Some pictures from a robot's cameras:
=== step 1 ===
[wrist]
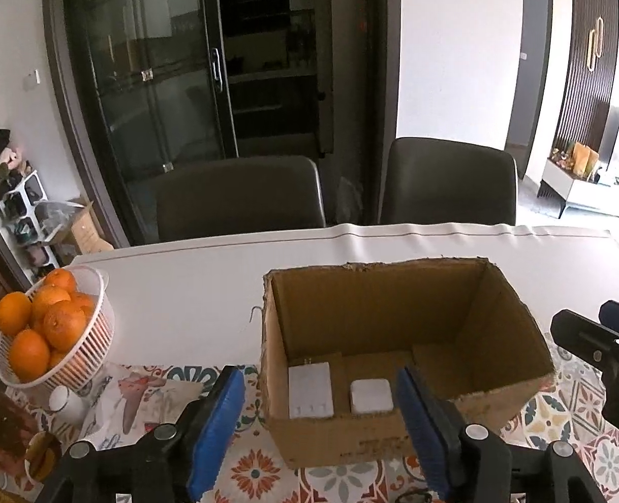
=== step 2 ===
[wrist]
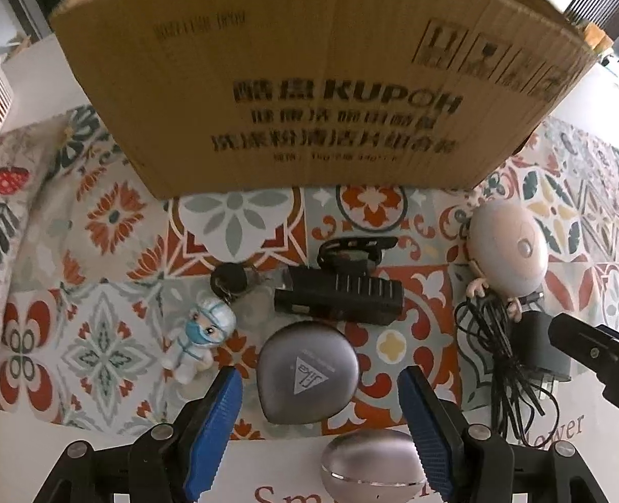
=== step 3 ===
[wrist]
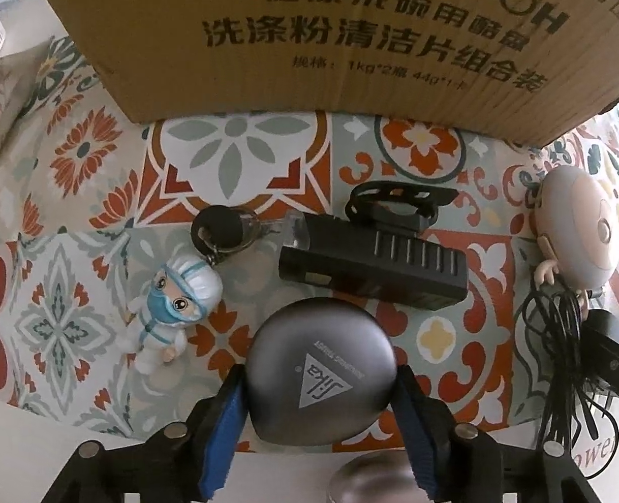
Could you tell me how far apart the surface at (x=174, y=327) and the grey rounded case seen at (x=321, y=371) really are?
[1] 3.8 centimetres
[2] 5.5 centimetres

2

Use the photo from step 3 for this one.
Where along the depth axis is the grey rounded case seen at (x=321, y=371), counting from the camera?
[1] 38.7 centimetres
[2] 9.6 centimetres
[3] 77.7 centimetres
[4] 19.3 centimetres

2

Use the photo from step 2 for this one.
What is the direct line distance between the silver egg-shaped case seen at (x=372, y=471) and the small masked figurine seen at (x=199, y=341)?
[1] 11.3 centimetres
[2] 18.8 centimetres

1

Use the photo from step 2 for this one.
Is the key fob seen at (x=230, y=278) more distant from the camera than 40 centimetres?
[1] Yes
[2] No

2

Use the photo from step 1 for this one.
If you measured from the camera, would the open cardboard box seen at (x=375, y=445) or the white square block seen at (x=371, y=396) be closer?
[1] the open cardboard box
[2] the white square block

1

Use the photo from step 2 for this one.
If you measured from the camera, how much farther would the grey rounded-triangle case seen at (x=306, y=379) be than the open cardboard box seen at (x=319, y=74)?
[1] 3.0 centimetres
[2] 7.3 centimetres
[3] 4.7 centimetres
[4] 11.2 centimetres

1

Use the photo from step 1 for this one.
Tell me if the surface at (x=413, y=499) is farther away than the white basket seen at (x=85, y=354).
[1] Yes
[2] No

2

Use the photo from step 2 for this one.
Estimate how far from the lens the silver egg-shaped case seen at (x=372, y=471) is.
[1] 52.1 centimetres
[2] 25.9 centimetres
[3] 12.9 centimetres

3

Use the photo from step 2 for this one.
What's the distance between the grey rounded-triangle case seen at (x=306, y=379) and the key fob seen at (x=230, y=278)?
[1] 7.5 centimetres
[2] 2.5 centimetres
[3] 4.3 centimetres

1

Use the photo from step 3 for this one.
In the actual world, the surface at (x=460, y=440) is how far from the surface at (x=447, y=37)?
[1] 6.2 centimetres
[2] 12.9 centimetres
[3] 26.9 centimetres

2

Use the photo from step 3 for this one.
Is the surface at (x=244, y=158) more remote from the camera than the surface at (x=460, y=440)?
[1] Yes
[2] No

1

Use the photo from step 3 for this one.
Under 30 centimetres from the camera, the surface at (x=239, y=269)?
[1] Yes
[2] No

1

